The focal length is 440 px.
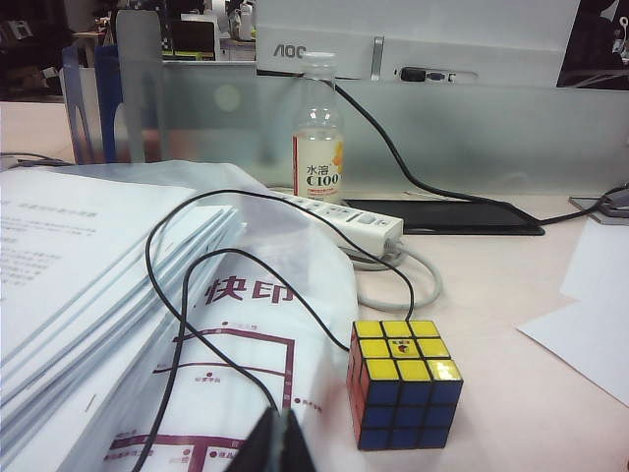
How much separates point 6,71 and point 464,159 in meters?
4.36

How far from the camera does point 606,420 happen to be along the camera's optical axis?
313 millimetres

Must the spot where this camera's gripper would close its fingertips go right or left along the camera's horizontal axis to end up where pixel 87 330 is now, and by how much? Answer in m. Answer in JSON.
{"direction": "left", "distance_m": 0.123}

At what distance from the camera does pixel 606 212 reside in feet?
2.12

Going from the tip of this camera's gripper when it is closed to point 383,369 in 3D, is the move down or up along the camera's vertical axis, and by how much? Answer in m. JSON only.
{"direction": "down", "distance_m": 0.040}

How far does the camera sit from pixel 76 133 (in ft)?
1.80

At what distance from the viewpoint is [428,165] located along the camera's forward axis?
2.289ft

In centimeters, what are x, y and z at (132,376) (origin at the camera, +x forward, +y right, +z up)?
(25.5, -10.8, -7.9)

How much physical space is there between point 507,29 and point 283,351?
687mm

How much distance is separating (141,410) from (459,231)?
441 millimetres

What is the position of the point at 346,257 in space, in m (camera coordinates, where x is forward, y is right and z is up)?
(0.437, 0.023, -0.020)

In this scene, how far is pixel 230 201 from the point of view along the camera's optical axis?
459 millimetres

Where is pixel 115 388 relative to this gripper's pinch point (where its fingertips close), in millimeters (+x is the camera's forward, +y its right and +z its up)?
(143, -101, -42)

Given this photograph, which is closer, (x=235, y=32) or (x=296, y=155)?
(x=296, y=155)

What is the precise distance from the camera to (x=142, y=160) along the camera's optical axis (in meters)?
0.51

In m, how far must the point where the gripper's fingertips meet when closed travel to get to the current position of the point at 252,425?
0.18

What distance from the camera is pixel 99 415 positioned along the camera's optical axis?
0.22 m

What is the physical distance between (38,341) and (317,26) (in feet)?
2.31

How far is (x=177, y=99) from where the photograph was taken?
0.61 meters

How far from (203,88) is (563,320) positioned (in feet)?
1.68

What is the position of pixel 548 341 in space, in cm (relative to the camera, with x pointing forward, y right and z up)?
(38.9, 19.6, -9.0)

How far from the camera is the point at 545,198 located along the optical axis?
2.337ft

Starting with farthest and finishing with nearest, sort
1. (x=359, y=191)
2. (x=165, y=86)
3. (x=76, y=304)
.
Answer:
1. (x=359, y=191)
2. (x=165, y=86)
3. (x=76, y=304)

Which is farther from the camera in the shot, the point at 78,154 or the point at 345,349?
the point at 78,154

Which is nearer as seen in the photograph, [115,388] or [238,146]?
[115,388]

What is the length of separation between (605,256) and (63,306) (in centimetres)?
56.4

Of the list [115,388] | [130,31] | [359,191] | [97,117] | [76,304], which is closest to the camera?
[115,388]
